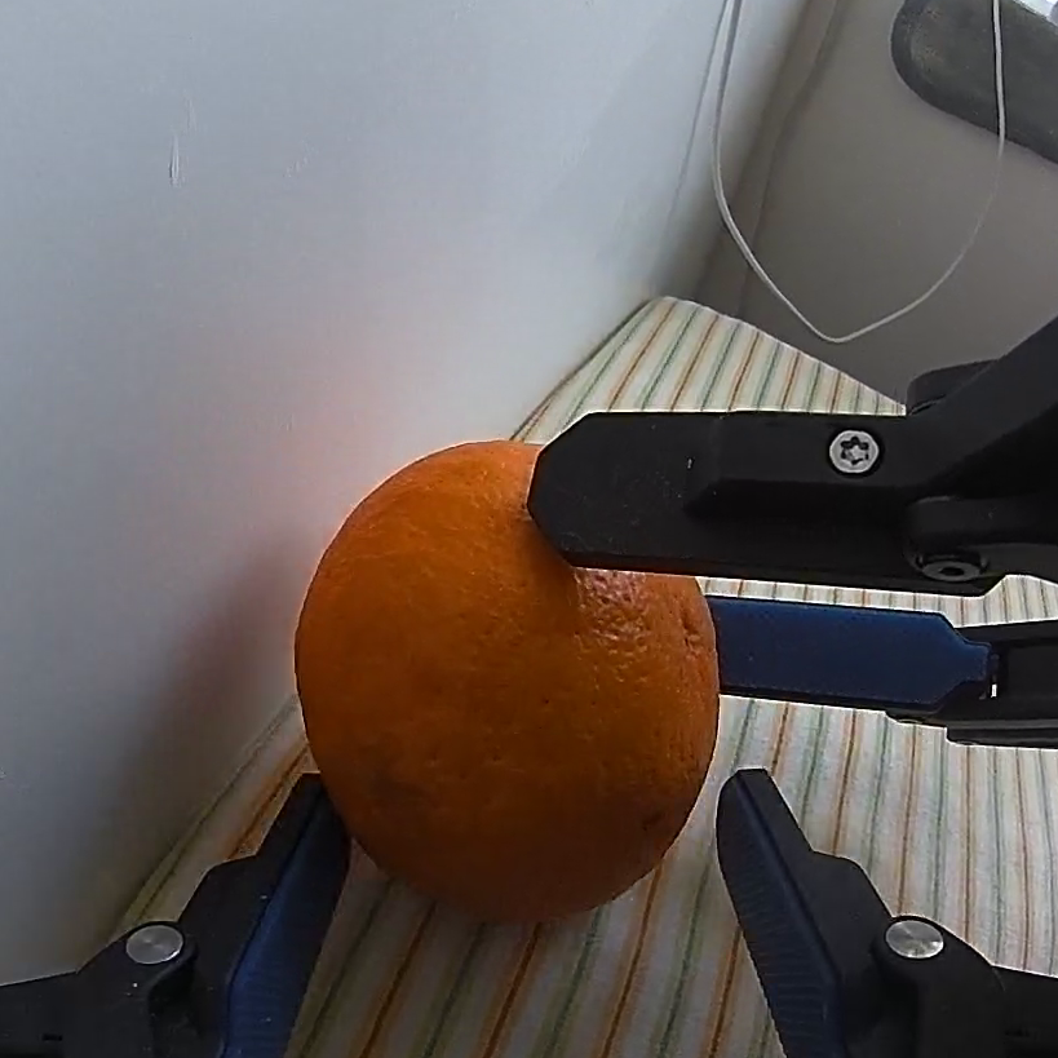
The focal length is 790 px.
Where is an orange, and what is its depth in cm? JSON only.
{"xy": [510, 716], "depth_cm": 9.2}
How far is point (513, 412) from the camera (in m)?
0.212
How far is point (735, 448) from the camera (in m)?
0.083
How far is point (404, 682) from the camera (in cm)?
9.4
